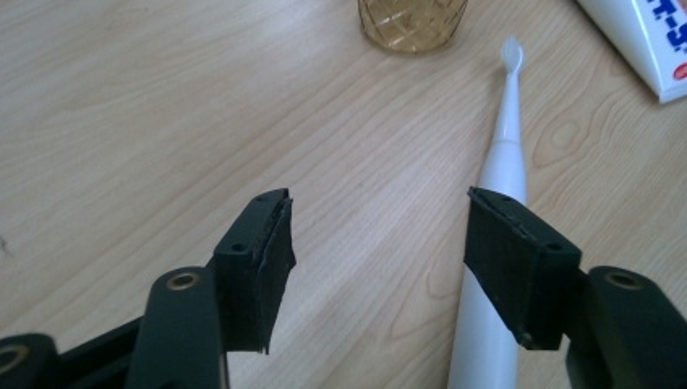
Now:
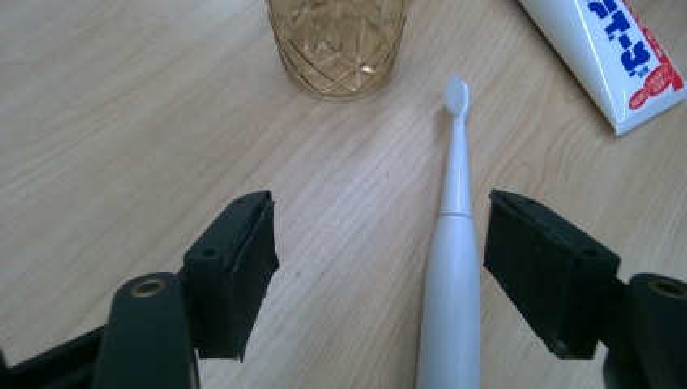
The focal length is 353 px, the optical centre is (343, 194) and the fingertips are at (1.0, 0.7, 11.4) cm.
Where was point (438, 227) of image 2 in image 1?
[490, 154]
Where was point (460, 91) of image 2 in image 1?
[516, 50]
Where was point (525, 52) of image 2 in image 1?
[576, 33]
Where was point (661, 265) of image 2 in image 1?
out of view
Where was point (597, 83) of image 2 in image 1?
[643, 56]
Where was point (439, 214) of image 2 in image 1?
[492, 143]
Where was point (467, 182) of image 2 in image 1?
[519, 121]
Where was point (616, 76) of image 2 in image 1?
[661, 52]
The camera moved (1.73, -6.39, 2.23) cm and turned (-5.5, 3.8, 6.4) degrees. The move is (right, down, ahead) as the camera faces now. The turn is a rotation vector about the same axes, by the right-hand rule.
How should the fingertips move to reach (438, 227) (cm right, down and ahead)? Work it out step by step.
Same point in image 1: (490, 154)
Lens distortion: small
Without the rotation = (490, 154) rotated by (5.5, -3.8, -6.4) degrees = (458, 106)
Disparity in y = 106 - 227 = -121 px
Pixels from centre = 106 - 194 = -88 px
Depth = (focal length * move down - pixels from centre * move ahead) / disparity = (353 * (-6.39) - (-88) * 2.23) / (-121) = (-2255.67 - (-196.24)) / (-121) = -2059.43 / (-121) = 17.0 cm
Right of the camera = (x - centre x) * depth / focal length = (438 - 343) * 17.0 / 353 = 4.6 cm
Down from the camera = (y - centre y) * depth / focal length = (227 - 194) * 17.0 / 353 = 1.6 cm
From the fingertips = (right, down, depth) - fingertips = (4.6, 1.6, 17.0) - (1.0, 0.7, 11.4) = (3.6, 0.9, 5.6) cm
If I closed now, would that point be between the fingertips? no
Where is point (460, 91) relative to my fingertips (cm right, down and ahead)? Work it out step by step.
Same point in image 1: (516, 50)
Lens distortion: small
Without the rotation = (516, 50) rotated by (5.5, -3.8, -6.4) degrees = (476, -4)
Disparity in y = -4 - 91 = -95 px
Pixels from centre = -4 - 194 = -198 px
Depth = (focal length * move down - pixels from centre * move ahead) / disparity = (353 * (-6.39) - (-198) * 2.23) / (-95) = (-2255.67 - (-441.54)) / (-95) = -1814.13 / (-95) = 19.1 cm
Right of the camera = (x - centre x) * depth / focal length = (460 - 343) * 19.1 / 353 = 6.3 cm
Down from the camera = (y - centre y) * depth / focal length = (91 - 194) * 19.1 / 353 = -5.6 cm
From the fingertips = (right, down, depth) - fingertips = (6.3, -5.6, 19.1) - (1.0, 0.7, 11.4) = (5.3, -6.3, 7.7) cm
If I closed now, would that point be between the fingertips? no
